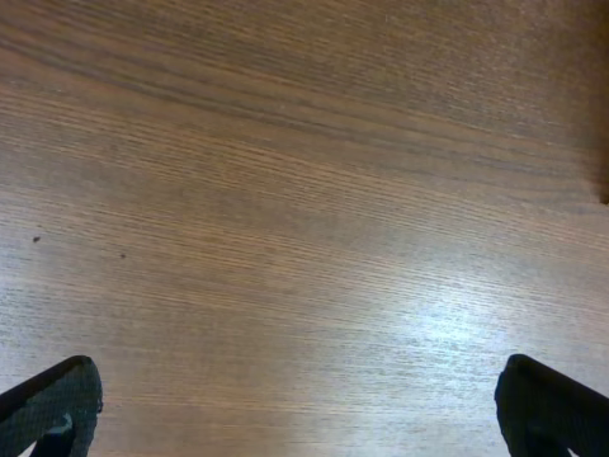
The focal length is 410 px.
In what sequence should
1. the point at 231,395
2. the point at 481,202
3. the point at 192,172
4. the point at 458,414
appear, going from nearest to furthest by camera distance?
the point at 192,172 → the point at 481,202 → the point at 231,395 → the point at 458,414

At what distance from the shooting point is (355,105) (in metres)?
0.206

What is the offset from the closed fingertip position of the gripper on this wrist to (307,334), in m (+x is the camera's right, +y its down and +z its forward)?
(0.003, 0.031, 0.157)

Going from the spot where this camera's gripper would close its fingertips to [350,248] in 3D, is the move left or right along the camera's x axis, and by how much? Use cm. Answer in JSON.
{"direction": "right", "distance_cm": 2.7}

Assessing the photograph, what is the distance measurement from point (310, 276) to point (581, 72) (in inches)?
7.26

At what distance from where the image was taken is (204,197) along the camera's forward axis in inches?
8.27

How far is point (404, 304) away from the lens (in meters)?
0.255

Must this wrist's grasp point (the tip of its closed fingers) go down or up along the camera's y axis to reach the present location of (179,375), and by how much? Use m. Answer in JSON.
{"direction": "down", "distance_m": 0.054}

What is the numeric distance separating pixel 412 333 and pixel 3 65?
0.258 metres

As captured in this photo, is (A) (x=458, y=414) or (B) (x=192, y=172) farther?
(A) (x=458, y=414)

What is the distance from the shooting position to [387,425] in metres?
0.293

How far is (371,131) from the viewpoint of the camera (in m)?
0.212

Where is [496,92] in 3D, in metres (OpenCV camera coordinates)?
(0.101, -0.072, 0.215)

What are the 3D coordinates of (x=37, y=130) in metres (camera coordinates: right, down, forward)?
(-0.121, -0.045, 0.186)

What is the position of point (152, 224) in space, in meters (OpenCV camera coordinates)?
(-0.077, -0.002, 0.211)

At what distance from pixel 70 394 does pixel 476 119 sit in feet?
0.707

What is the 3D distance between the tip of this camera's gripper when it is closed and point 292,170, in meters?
0.134

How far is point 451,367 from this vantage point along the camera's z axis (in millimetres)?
282

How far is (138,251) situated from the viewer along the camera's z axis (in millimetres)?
215

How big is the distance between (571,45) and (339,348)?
0.213m

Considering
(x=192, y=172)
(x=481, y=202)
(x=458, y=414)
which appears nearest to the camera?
(x=192, y=172)

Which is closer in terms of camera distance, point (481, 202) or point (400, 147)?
point (400, 147)

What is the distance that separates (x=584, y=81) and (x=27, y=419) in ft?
0.902

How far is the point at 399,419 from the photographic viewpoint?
0.958ft

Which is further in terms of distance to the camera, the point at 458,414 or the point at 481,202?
the point at 458,414

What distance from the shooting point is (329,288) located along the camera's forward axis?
0.242 meters

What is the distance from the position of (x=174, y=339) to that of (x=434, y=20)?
0.715 feet
